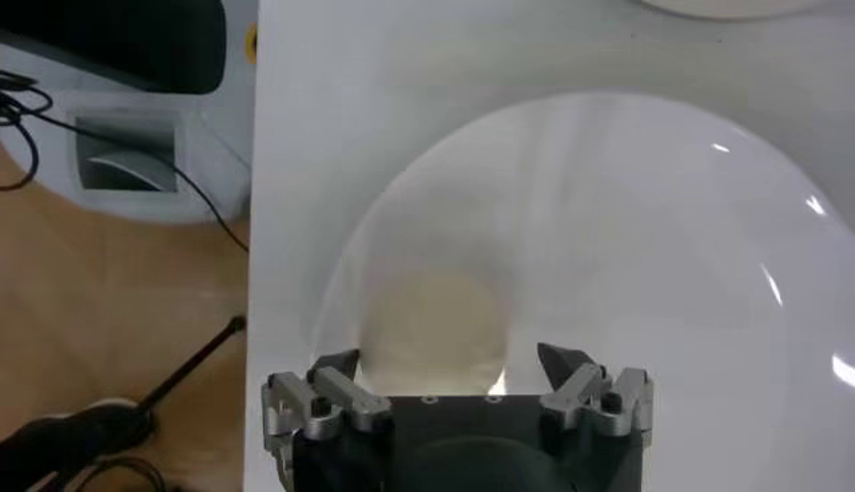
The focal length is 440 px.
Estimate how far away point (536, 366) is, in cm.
25.2
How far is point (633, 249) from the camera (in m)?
0.248
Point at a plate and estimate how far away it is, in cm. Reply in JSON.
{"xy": [641, 269], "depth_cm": 24.9}
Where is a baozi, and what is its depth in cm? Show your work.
Pixel: (434, 328)
Edges: (365, 330), (506, 330)
Apparent size = 506 - 365 = 141 px
Actual size: about 7.9 cm
Depth = focal length * actual size / apparent size = 440 * 7.9 / 141 = 24.7 cm
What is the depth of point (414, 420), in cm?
15.4
